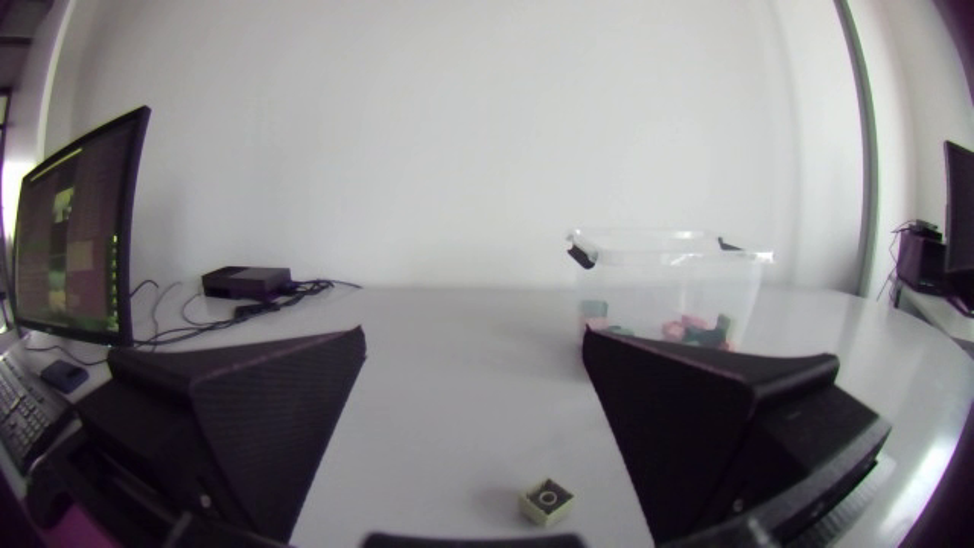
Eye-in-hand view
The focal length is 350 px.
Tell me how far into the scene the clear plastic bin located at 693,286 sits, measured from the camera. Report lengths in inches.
About 13.8 in.
